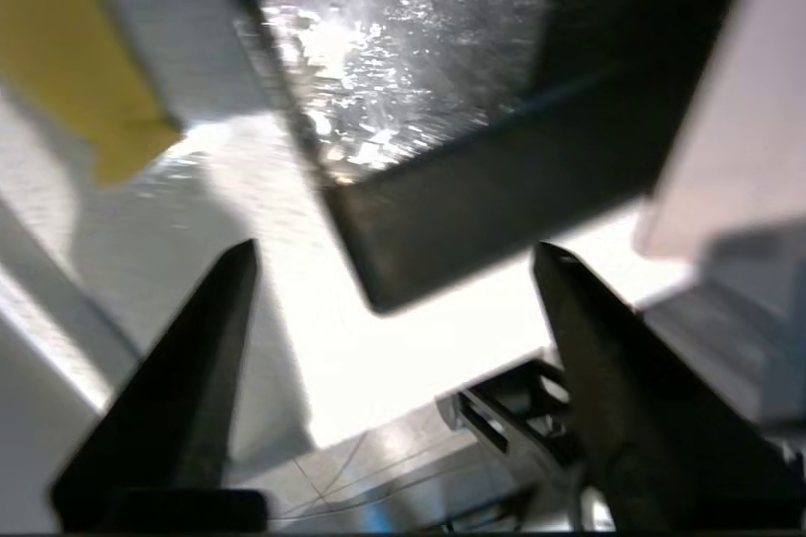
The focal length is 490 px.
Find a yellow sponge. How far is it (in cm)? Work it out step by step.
Position in the image: (48, 43)
Endpoints: (37, 104), (116, 31)
Size in the image = √((116 − 37)² + (104 − 31)²) = 108 px
Physical size ≈ 5.1 cm
Distance from the camera = focal length × physical size / size in the image = 490 × 5.1 / 108 = 23.1 cm
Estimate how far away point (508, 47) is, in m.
0.499
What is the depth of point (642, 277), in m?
0.394
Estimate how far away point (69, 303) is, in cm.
27.1
